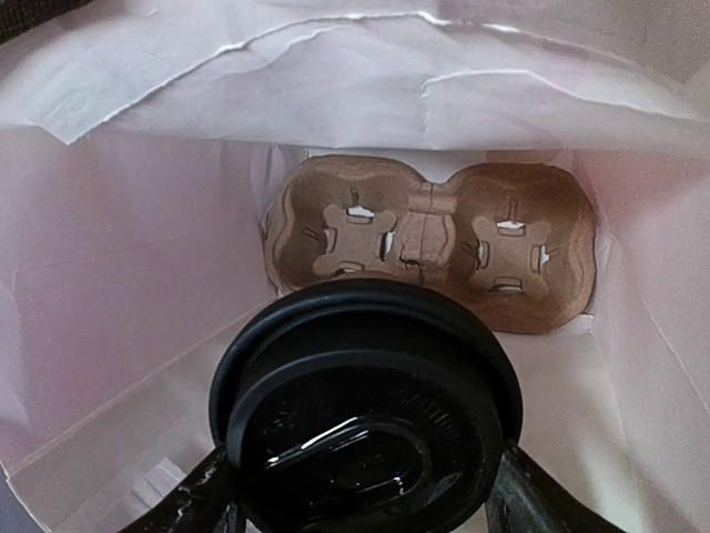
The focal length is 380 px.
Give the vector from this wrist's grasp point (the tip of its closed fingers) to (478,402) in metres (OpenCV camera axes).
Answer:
(0.024, -0.025, -0.017)

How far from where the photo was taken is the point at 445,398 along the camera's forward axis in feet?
0.250

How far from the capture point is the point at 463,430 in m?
0.077

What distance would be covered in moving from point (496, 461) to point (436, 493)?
1.7 centimetres

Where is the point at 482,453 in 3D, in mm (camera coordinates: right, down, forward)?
(28, 44, 76)

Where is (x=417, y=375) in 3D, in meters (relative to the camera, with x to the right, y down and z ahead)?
(0.012, 0.023, 0.075)

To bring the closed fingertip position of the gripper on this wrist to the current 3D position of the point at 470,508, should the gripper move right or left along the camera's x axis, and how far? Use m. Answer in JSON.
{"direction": "right", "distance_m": 0.026}

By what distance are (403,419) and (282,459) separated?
3.1cm

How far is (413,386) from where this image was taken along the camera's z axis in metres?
0.076

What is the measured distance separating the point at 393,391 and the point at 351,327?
17mm

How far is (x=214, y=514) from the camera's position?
0.059 m

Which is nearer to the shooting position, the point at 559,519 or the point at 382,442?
the point at 559,519

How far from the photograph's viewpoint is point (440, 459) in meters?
0.079

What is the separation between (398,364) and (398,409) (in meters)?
0.011

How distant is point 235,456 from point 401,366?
45 millimetres

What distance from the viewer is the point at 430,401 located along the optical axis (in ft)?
0.252

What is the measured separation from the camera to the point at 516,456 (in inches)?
2.89

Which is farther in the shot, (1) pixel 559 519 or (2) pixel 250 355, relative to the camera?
(2) pixel 250 355

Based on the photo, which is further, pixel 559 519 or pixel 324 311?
pixel 324 311

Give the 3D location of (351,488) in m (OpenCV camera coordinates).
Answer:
(-0.002, 0.056, 0.082)

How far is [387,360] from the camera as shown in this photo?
0.075 m

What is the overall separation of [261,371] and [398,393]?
0.030m

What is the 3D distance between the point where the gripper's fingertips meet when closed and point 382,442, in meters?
0.019

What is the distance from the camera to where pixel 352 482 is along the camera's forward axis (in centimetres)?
8.2
